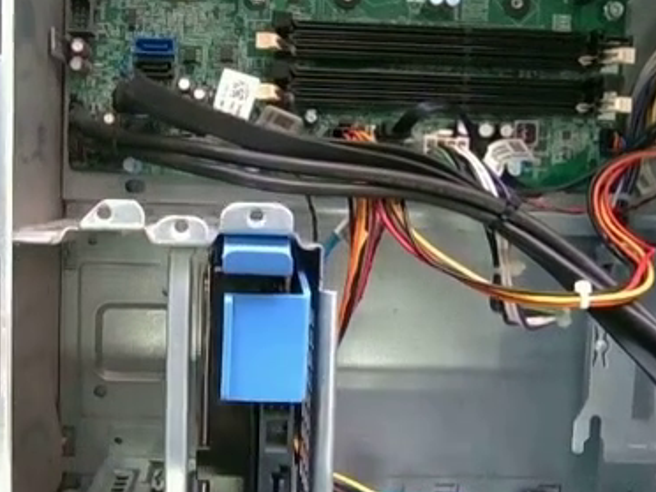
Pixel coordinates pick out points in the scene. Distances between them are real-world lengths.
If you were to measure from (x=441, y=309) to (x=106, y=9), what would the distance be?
8.07 inches

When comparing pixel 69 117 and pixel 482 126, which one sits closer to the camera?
pixel 69 117

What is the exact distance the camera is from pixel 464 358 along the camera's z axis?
0.34 metres

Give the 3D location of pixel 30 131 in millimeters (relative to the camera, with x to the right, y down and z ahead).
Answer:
(-108, -42, 243)

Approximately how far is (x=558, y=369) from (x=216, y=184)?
0.615ft

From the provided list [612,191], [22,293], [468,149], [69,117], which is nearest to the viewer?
[22,293]

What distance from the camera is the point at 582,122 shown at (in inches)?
12.84

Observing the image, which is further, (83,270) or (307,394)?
(83,270)

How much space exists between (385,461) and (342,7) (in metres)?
0.21

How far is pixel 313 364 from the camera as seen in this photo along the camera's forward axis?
183 mm

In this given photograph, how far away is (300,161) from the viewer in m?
0.24

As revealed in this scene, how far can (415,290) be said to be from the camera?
1.112ft

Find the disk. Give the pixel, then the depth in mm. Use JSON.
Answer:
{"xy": [263, 348], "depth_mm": 168}

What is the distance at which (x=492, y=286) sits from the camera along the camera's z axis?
0.24 m

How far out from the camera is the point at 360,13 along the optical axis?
1.005ft

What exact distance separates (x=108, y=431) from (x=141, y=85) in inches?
6.51

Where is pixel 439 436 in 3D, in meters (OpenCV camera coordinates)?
(0.053, 0.092, 0.344)

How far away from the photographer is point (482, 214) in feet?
0.85
